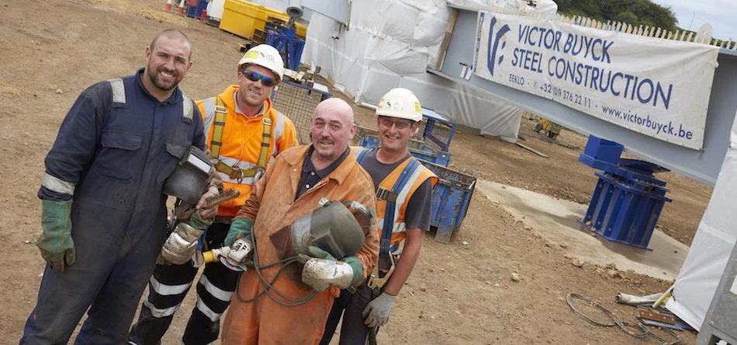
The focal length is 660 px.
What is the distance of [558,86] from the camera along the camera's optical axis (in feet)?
39.3

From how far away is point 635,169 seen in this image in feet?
37.2

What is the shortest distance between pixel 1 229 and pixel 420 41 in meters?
14.1

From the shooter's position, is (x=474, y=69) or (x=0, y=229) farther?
(x=474, y=69)

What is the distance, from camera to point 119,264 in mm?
3572

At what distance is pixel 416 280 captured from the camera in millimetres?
7426

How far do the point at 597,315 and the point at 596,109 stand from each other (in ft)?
13.7

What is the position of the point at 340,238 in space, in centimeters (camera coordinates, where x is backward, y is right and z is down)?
(-322, -14, 32)

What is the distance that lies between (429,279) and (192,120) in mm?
4570

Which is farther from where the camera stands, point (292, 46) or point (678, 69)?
point (292, 46)

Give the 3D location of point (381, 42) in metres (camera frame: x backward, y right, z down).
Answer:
(-18.45, 0.36, -3.66)

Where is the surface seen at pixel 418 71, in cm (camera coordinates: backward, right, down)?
(-1892, 144, -290)

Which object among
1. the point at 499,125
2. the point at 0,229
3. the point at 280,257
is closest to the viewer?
the point at 280,257

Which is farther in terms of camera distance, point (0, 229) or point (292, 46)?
point (292, 46)

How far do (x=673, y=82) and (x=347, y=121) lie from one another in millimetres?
7315

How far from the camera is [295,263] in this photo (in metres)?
3.42

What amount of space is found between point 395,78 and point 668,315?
11944 millimetres

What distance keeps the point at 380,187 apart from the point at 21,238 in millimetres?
3701

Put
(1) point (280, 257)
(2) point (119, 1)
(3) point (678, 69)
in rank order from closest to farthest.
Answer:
(1) point (280, 257) < (3) point (678, 69) < (2) point (119, 1)

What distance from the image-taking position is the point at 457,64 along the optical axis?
58.4 ft

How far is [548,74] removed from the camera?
40.5 ft

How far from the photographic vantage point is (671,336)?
305 inches

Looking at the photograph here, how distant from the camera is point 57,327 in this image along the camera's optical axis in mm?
3393
